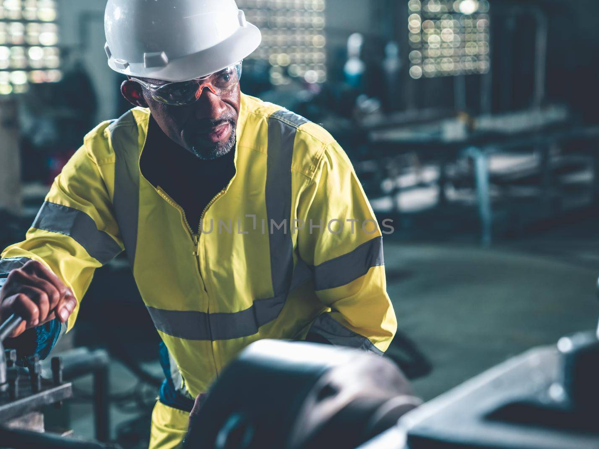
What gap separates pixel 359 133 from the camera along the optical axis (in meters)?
5.85

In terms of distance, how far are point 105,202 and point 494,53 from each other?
12.9 m

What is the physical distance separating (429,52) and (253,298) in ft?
38.2

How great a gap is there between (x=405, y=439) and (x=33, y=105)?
7.23m

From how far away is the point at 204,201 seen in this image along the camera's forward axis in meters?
1.38

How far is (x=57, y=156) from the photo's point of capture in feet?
18.0

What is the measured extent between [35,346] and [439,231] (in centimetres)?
565

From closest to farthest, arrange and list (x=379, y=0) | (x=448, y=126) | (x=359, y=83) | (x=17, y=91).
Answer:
1. (x=448, y=126)
2. (x=17, y=91)
3. (x=359, y=83)
4. (x=379, y=0)

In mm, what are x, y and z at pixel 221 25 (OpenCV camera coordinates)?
(-156, -396, 1433)

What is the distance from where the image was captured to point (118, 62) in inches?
59.1

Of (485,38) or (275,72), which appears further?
(485,38)

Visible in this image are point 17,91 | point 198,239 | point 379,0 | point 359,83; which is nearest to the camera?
point 198,239

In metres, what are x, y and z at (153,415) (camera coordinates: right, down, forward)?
(-0.31, 0.41, 1.53)

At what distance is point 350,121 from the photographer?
21.0 ft

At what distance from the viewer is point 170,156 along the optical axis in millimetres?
1394

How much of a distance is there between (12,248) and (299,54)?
31.1ft

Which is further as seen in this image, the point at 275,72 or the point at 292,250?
the point at 275,72

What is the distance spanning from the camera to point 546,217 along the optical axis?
6.63 m

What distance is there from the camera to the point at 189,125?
136cm

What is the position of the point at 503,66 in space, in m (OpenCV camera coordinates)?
(3.73, -2.89, 13.19)

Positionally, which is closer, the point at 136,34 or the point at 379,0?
the point at 136,34

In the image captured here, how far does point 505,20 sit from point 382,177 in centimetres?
775

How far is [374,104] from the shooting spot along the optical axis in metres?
7.55
